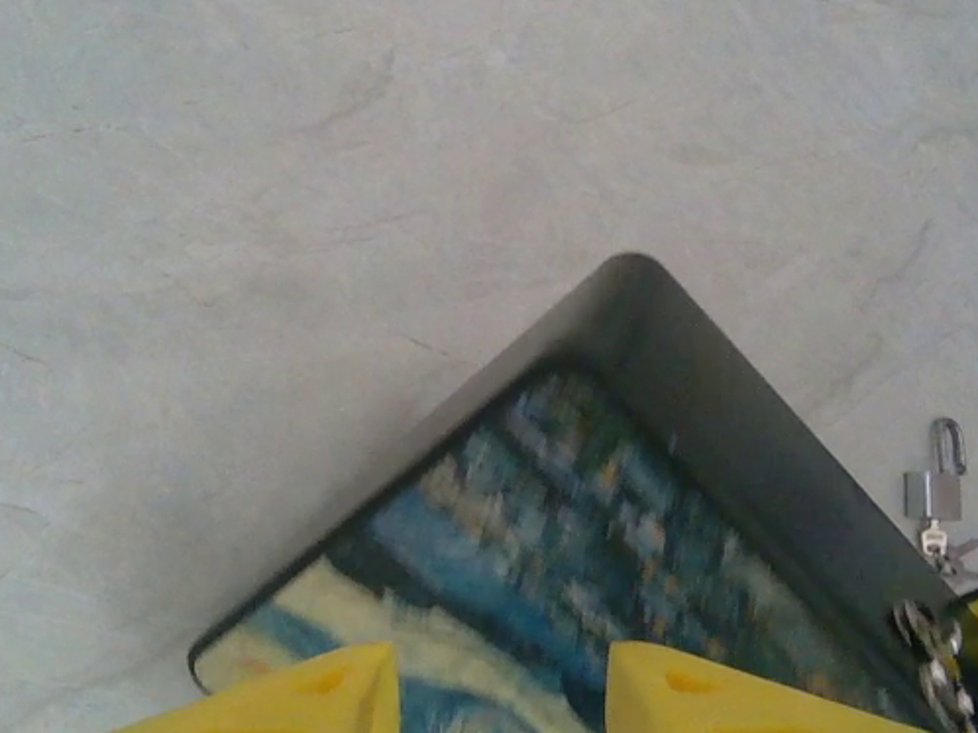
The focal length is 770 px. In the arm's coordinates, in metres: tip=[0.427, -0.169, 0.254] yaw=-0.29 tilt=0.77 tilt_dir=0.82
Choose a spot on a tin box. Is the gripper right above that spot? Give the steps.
Tin box: pixel (745, 447)
Going straight down, the gripper lands at: (314, 617)
Error right in the image ≈ 0.092 m
Error up in the image ≈ 0.041 m
Image right, in the arm's axes = (cos(yaw), sin(yaw)) = (cos(-0.29), sin(-0.29)) = (0.958, -0.286)
Image up, in the arm's axes = (-sin(yaw), cos(yaw)) = (0.286, 0.958)
Move = error right · image right + error up · image up = 0.092 · (0.958, -0.286) + 0.041 · (0.286, 0.958) = (0.100, 0.013) m
New position = tip + move = (0.427, -0.169) + (0.100, 0.013) = (0.527, -0.156) m
Length of the move = √(0.100² + 0.013²) = 0.101 m
Lined up (within 0.02 m)? 0.101 ≥ 0.02, so no
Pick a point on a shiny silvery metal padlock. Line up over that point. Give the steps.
Shiny silvery metal padlock: pixel (941, 486)
Going straight down, the gripper lands at: (314, 617)
Error right in the image ≈ 0.381 m
Error up in the image ≈ 0.055 m
Image right, in the arm's axes = (cos(yaw), sin(yaw)) = (cos(-0.29), sin(-0.29)) = (0.958, -0.286)
Image up, in the arm's axes = (-sin(yaw), cos(yaw)) = (0.286, 0.958)
Move = error right · image right + error up · image up = 0.381 · (0.958, -0.286) + 0.055 · (0.286, 0.958) = (0.381, -0.056) m
New position = tip + move = (0.427, -0.169) + (0.381, -0.056) = (0.808, -0.225) m
Length of the move = √(0.381² + (-0.056)²) = 0.385 m
Lined up before moving (within 0.02 m)? 0.385 ≥ 0.02, so no
